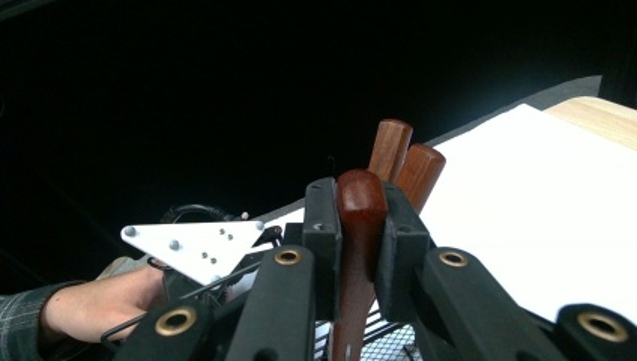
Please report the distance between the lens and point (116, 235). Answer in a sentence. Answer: It's 114.1 centimetres away.
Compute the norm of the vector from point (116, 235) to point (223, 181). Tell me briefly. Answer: 43.6 centimetres
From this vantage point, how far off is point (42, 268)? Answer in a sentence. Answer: It's roughly 114.7 centimetres from the lens.
